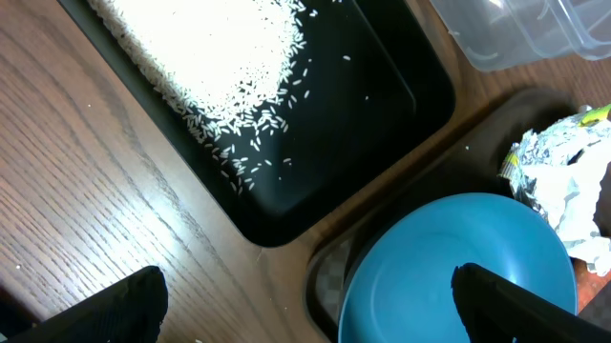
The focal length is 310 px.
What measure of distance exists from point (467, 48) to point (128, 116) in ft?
0.913

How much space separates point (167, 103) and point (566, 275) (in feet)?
1.129

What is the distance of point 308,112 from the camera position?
247mm

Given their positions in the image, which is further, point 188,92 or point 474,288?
point 188,92

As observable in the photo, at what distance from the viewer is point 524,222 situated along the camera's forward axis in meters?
0.252

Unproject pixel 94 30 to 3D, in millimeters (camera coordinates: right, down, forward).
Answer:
(-144, -96, 206)

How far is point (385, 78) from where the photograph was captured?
25.6 centimetres

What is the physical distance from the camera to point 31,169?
8.57 inches

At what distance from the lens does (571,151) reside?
26.1cm

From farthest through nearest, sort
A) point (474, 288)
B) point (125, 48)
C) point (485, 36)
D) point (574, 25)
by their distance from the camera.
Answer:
point (485, 36), point (125, 48), point (574, 25), point (474, 288)

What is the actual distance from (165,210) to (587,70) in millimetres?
406

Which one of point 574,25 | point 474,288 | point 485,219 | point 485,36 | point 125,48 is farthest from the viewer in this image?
point 485,219

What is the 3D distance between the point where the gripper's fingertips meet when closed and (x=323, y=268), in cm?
17.2

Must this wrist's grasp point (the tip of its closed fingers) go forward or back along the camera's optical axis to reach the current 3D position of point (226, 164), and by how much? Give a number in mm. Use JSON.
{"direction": "forward", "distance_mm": 143}

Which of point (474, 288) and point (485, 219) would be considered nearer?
point (474, 288)

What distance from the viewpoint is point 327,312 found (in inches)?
10.40

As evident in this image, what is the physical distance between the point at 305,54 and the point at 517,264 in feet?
0.861

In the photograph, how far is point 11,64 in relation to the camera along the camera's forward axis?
0.210 m

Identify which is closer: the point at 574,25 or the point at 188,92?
the point at 574,25

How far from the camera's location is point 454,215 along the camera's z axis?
0.865 feet

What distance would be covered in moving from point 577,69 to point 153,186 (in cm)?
39.7

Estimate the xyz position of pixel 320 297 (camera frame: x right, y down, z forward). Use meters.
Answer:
(0.010, 0.106, 0.262)

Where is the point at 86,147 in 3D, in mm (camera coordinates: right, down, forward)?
(-161, -18, 222)

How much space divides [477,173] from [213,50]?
9.79 inches

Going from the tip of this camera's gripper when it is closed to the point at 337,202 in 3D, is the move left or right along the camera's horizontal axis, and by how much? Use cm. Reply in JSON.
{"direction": "right", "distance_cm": 2.4}

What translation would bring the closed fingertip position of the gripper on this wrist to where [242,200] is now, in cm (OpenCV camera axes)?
(-5.1, -1.1, 14.8)

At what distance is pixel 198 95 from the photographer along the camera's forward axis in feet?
0.752
